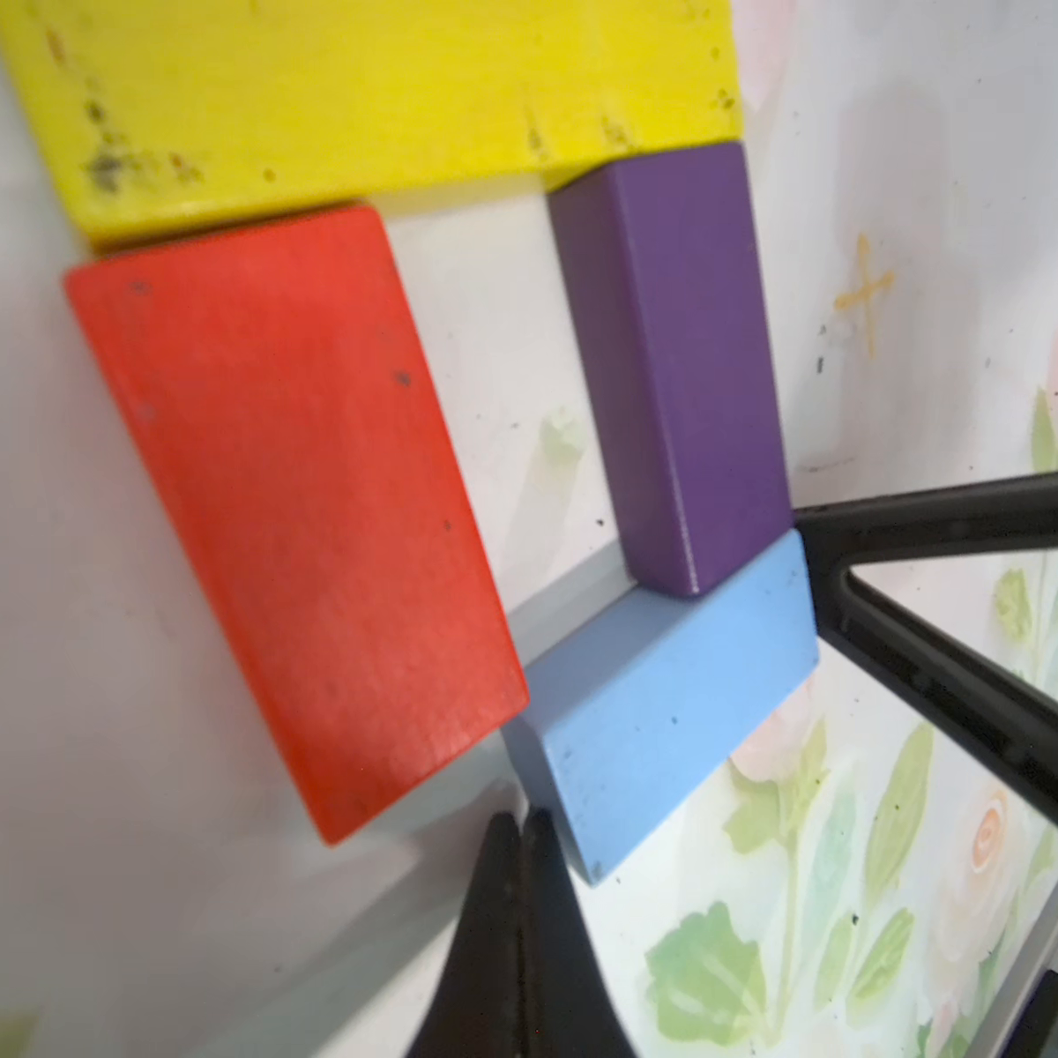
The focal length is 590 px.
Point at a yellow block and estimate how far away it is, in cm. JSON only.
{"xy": [206, 112], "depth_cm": 5.3}
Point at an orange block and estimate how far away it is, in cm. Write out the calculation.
Pixel: (254, 339)
Opposite edges: (214, 236), (454, 757)
Size in pixels = √((454 - 214)² + (757 - 236)²) = 574 px
Actual size ≈ 5.8 cm
Depth = focal length × actual size / size in pixels = 590 × 5.8 / 574 = 6.0 cm
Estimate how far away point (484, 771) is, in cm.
9.6
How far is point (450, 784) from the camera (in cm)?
9.3
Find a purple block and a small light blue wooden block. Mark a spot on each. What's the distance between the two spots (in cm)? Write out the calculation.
Purple block: pixel (653, 222), depth ≈ 8.2 cm
Small light blue wooden block: pixel (665, 677), depth ≈ 9.2 cm
Offset across the image ≈ 6.2 cm
Depth offset = 9.2 - 8.2 = 1.0 cm
Straight-line distance = √(offset across the image² + depth offset²) = √(6.2² + 1.0²) = 6.3 cm
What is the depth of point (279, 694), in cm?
6.1
